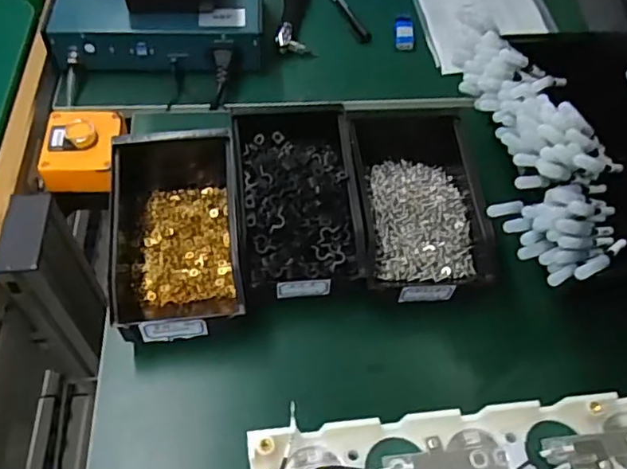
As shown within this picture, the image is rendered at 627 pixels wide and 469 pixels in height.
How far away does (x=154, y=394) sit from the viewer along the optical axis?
1.584 ft

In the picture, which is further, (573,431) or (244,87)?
(244,87)

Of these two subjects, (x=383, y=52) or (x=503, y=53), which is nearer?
(x=503, y=53)

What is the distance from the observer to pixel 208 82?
2.217ft

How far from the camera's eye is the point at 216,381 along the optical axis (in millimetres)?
493

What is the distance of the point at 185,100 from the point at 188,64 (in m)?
0.042

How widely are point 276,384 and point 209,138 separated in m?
0.239

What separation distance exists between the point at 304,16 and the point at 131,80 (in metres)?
0.234

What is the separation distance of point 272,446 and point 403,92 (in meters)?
0.492

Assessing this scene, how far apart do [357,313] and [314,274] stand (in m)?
0.051

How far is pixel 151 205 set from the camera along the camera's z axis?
0.558 meters

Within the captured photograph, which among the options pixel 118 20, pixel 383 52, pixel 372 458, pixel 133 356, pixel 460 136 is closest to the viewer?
pixel 372 458

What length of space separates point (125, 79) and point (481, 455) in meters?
0.553

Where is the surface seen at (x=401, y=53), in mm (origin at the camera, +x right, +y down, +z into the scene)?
(106, -217, 732)

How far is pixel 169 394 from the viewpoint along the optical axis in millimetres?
486

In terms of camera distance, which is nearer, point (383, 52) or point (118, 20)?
point (118, 20)

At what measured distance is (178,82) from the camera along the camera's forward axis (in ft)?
2.218

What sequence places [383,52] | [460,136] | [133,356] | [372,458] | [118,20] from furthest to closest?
1. [383,52]
2. [118,20]
3. [460,136]
4. [133,356]
5. [372,458]

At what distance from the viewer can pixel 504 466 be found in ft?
1.006

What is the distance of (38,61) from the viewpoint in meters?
0.644

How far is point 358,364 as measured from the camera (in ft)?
1.622

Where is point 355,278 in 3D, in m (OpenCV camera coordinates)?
(0.034, 0.036, 0.489)

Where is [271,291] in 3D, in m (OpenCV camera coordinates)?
(-0.036, 0.048, 0.501)
